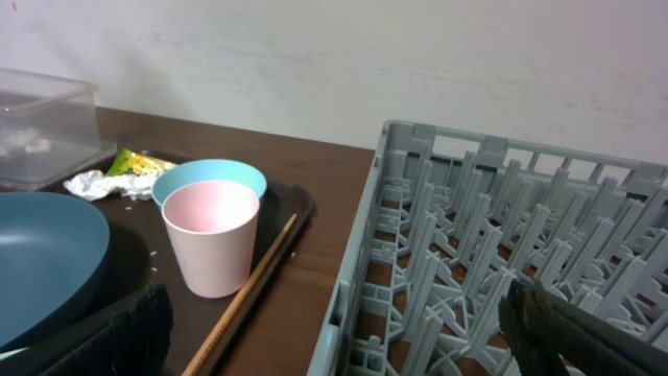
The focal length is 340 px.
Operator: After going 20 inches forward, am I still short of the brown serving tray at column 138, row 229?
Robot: no
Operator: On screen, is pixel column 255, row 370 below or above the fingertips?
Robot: Pixel column 255, row 370 appears below the fingertips in the photo.
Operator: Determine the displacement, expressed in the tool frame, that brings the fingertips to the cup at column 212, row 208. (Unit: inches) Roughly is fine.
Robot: In gripper coordinates, the offset from the fingertips to the cup at column 212, row 208 is 4 inches left, 3 inches down and 8 inches forward.
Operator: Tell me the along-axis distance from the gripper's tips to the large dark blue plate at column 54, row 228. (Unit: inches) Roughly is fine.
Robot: 8 inches in the pointing direction.
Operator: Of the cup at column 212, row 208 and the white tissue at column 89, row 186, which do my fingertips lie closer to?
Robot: That would be the cup.
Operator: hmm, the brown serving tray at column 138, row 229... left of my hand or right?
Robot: That's left.
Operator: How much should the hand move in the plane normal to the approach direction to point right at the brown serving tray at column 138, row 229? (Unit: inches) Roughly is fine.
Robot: The in-plane displacement from the gripper axis to the brown serving tray at column 138, row 229 amounts to 8 inches left and 5 inches down.
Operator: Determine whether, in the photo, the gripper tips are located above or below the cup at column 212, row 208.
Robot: In the photo, the gripper tips are below the cup at column 212, row 208.
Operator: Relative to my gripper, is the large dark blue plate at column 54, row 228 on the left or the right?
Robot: It's left for the large dark blue plate at column 54, row 228.
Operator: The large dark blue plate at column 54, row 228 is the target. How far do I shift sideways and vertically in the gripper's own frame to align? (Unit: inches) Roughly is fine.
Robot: The sideways and vertical offset from the gripper's axis to the large dark blue plate at column 54, row 228 is 11 inches left and 4 inches down.
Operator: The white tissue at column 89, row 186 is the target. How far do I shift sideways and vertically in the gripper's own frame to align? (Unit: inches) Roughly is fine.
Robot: In the gripper frame, pointing the fingers straight at the white tissue at column 89, row 186 calls for a shift of 11 inches left and 4 inches down.
